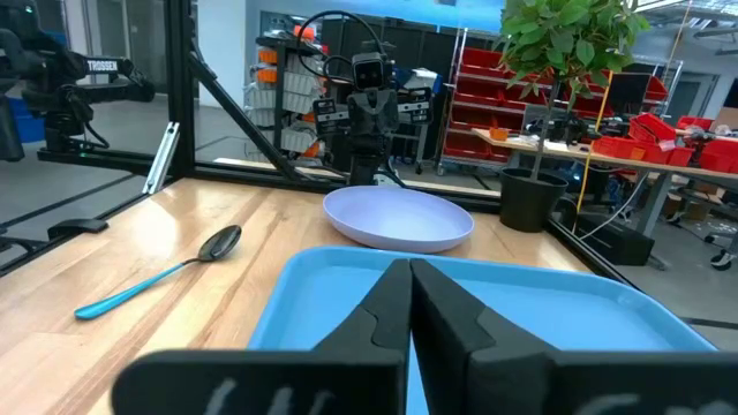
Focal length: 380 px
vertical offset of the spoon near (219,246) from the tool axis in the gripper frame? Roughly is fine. Down 14 cm.
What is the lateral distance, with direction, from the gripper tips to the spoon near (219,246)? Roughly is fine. Left 19 cm.
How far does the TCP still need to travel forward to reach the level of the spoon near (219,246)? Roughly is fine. About 30 cm.
